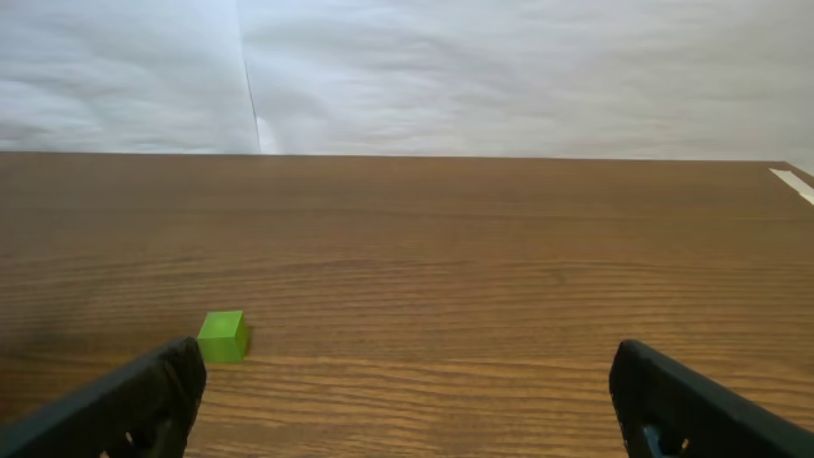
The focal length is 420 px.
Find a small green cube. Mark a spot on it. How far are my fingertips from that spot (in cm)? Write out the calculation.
Where the fingertips would meet: at (409, 356), depth ≈ 9.8 cm
Small green cube: at (224, 332), depth ≈ 29.7 cm
Ahead = object depth − fingertip depth = 29.7 − 9.8 = 19.9 cm
Right of the fingertips ≈ -13.2 cm
Down from the fingertips ≈ 4.2 cm
Straight-line distance = √(ahead² + right² + down²) = √(19.9² + (-13.2)² + 4.2²) = 24.2 cm
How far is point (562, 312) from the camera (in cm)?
35.5
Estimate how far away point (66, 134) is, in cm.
62.8
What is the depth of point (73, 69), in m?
0.575
